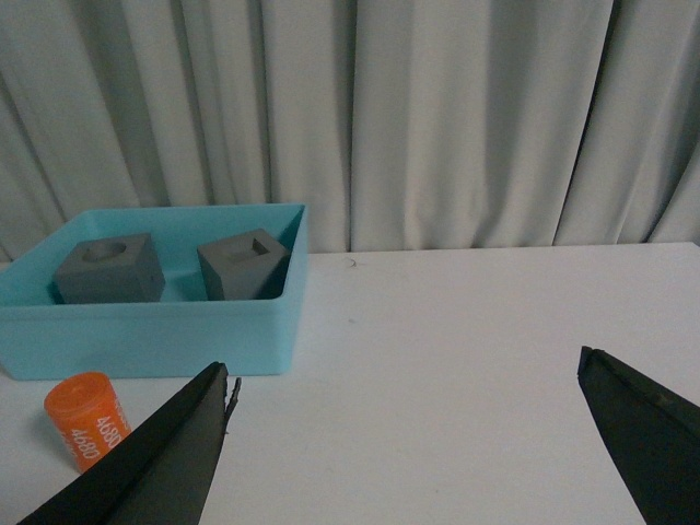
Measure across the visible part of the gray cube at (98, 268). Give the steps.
True size: about 12.4 cm
Edge pixels: (55, 271), (160, 266)
Size in the image = sqrt((160 - 55)^2 + (271 - 266)^2) = 105 px
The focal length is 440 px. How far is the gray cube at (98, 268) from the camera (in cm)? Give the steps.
Distance from the camera = focal length * true size / size in the image = 440 * 12.4 / 105 = 52.0 cm
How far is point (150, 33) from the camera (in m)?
0.503
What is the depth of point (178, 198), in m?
0.624
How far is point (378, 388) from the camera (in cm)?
44.7
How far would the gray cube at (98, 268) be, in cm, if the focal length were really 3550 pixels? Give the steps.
Distance from the camera = focal length * true size / size in the image = 3550 * 12.4 / 105 = 419.2 cm
